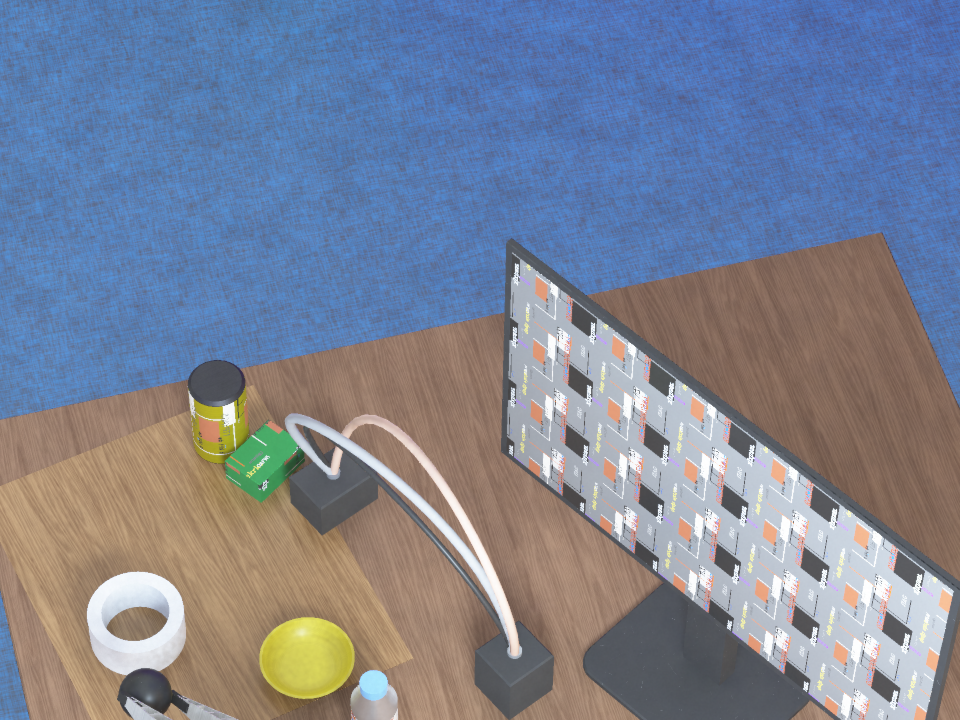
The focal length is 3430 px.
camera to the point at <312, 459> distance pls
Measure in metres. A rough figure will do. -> 3.9 m
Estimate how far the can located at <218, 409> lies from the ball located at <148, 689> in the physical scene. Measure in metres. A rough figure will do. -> 0.4 m
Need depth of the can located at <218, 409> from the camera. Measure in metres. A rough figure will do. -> 3.9 m
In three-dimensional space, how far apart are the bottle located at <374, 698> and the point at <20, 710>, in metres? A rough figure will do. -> 1.2 m
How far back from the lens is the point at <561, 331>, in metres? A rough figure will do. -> 3.6 m
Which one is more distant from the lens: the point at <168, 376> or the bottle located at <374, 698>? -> The point at <168, 376>
